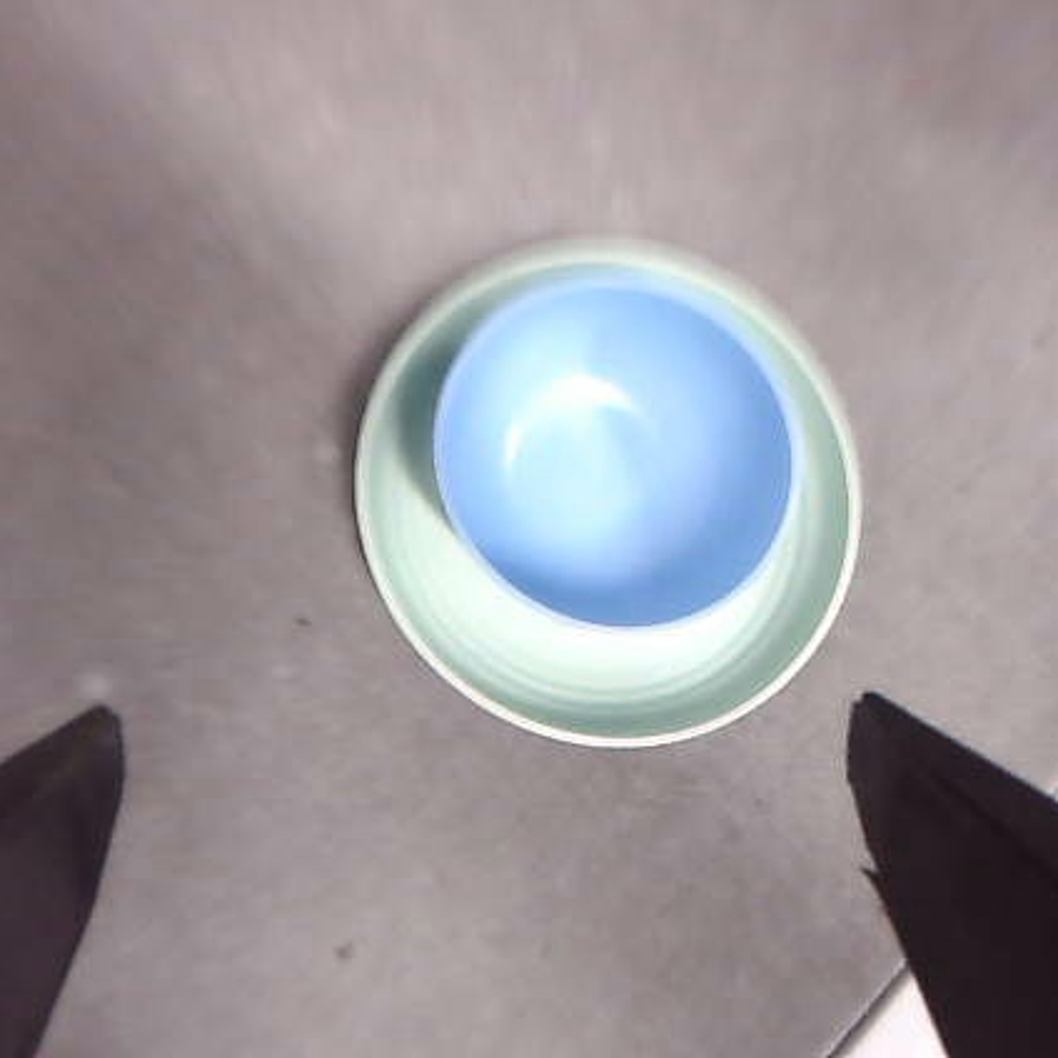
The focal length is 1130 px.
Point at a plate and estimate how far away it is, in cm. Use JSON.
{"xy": [802, 610], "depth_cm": 46.1}
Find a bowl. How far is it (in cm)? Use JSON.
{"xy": [612, 450], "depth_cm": 46.4}
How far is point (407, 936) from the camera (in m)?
0.420
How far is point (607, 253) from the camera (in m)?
0.493
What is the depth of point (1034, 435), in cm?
49.3
